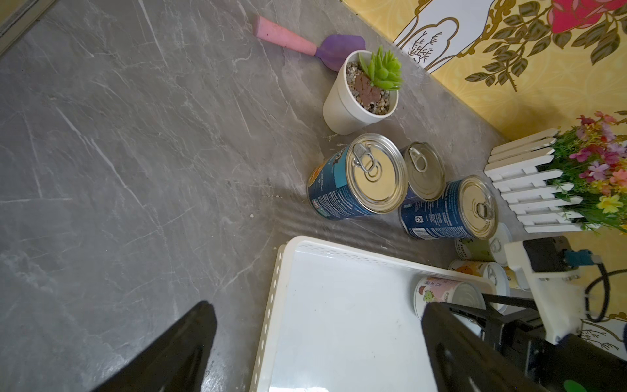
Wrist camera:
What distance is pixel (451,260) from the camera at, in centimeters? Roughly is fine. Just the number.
42

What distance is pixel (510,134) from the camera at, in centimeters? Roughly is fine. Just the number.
62

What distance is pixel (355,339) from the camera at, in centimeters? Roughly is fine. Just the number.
31

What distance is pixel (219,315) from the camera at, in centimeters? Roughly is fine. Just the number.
25

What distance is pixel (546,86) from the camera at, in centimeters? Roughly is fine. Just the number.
48

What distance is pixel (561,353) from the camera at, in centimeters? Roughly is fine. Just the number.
20

